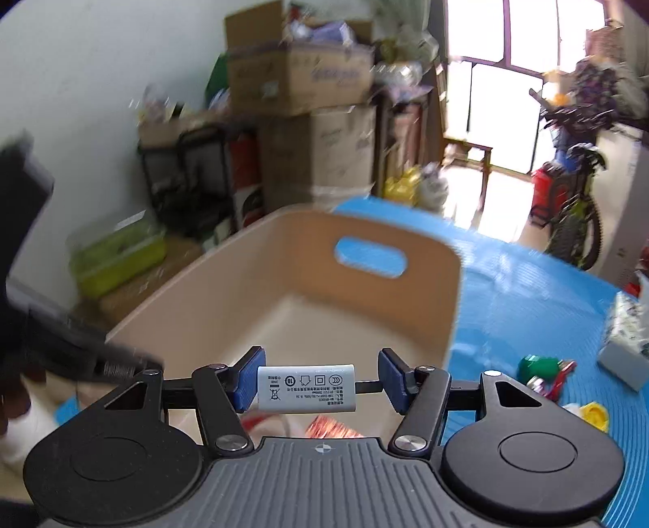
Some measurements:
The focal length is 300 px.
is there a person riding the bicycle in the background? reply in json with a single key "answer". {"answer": "no"}
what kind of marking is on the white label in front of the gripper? it has small black printed icons and symbols on it.
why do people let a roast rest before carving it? so it keeps its juices
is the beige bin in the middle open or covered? the beige bin is open at the top.
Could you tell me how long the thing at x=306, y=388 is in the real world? About 4.0 centimetres.
